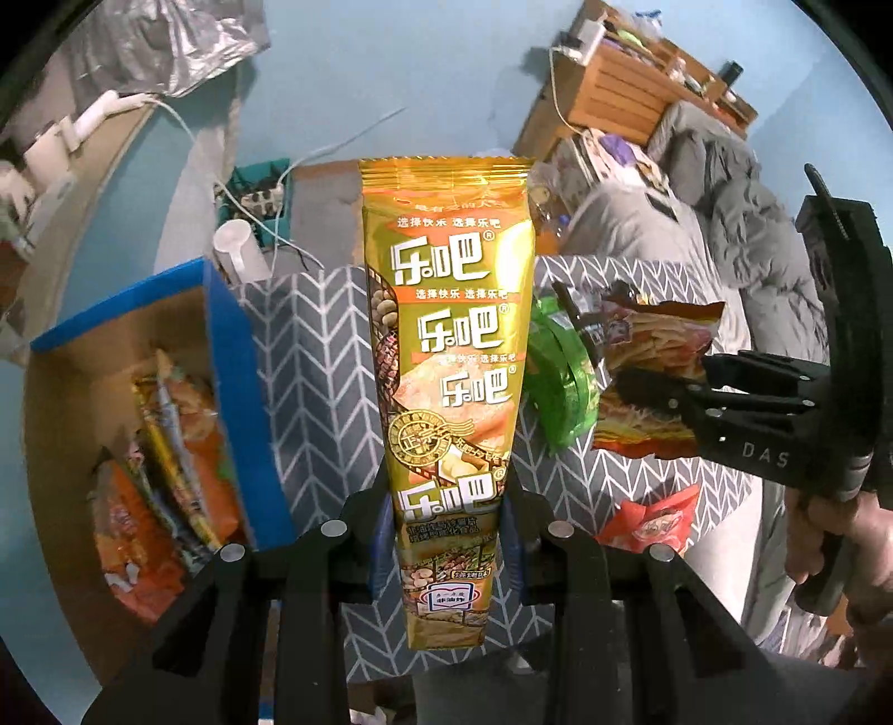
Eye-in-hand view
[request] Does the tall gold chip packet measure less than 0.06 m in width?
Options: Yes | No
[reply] Yes
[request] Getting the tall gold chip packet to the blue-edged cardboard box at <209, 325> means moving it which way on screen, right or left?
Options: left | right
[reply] left
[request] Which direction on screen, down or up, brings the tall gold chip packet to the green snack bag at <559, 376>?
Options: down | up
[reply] down
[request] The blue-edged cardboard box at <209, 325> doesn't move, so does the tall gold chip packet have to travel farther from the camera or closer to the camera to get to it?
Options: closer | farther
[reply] farther
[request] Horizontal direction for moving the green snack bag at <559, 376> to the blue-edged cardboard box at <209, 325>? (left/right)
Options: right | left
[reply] left
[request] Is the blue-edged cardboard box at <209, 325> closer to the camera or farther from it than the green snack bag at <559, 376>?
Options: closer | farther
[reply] closer
